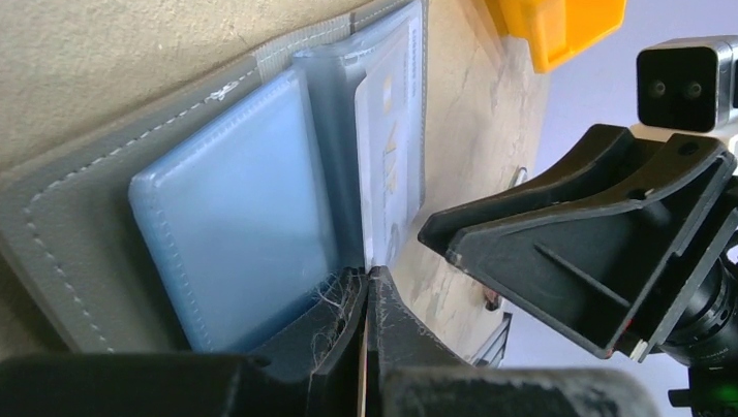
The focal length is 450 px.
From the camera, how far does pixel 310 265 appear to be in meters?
0.119

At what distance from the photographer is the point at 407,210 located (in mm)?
181

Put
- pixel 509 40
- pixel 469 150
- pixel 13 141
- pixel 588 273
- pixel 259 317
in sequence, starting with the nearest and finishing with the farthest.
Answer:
pixel 13 141, pixel 259 317, pixel 588 273, pixel 469 150, pixel 509 40

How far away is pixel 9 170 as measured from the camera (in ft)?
0.219

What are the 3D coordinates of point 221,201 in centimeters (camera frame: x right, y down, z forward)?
(-2.7, -0.1, 8.3)

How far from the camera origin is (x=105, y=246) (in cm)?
7.4

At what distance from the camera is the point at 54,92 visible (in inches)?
2.78

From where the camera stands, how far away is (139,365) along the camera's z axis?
0.033 metres

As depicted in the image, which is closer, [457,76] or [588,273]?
[588,273]

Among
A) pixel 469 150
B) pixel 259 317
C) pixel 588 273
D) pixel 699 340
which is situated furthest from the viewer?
pixel 469 150

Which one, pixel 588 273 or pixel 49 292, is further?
pixel 588 273

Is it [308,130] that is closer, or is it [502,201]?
[308,130]

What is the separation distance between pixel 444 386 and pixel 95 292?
0.214 ft

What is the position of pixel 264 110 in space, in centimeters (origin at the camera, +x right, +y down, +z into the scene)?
(-2.1, -2.0, 9.1)

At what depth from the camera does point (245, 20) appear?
0.333 feet

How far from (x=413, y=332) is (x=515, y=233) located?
0.085m

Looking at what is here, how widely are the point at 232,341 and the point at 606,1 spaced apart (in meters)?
0.341

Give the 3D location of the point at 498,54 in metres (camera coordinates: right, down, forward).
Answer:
(0.096, -0.114, 0.322)

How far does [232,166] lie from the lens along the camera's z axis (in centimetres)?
8.5

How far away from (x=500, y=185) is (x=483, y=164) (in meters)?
0.095

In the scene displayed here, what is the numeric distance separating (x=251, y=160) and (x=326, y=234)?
0.041 metres

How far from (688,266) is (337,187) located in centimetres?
15.3

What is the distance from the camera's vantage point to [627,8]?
624 mm
